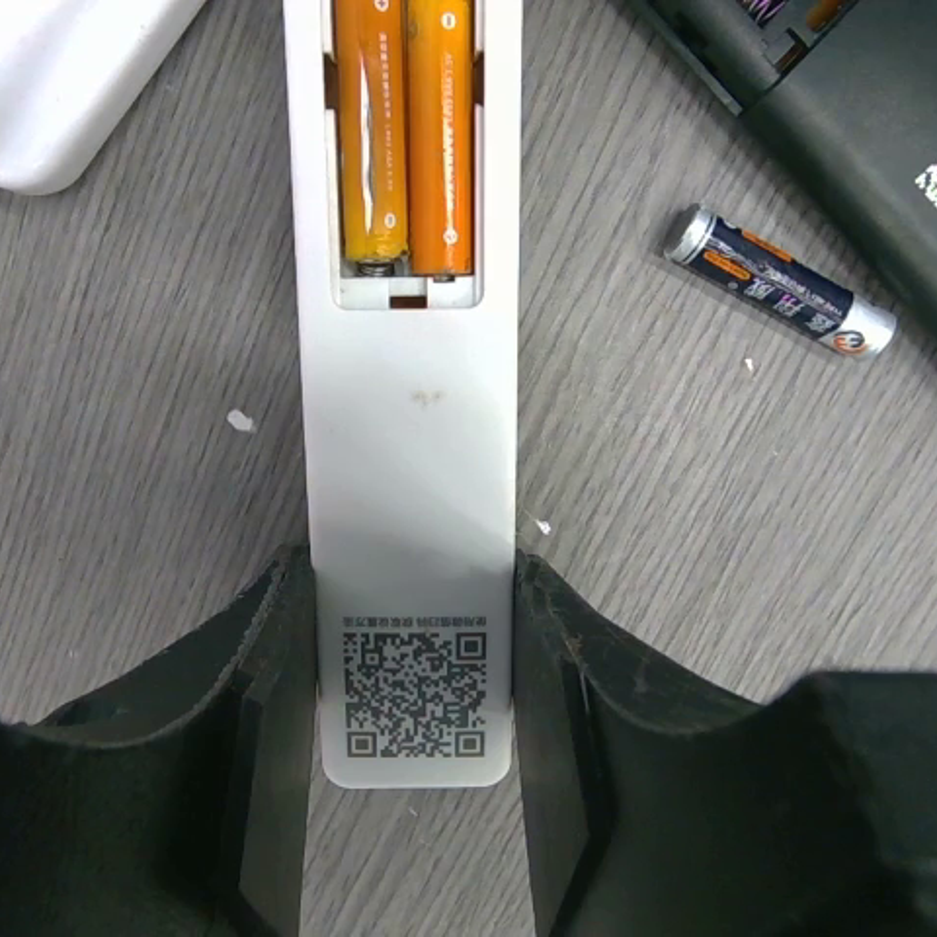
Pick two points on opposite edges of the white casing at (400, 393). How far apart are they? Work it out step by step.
Real size: about 3.4 cm
Opposite edges: (303, 393), (516, 393)
Apparent size = 516 - 303 = 213 px
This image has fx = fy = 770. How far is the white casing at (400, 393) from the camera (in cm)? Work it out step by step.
Distance = focal length * real size / apparent size = 770 * 3.4 / 213 = 12.3 cm
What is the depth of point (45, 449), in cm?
14.7
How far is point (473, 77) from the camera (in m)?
0.114
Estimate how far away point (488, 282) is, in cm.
11.9
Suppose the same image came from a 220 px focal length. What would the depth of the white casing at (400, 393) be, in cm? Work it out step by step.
Distance = focal length * real size / apparent size = 220 * 3.4 / 213 = 3.5 cm
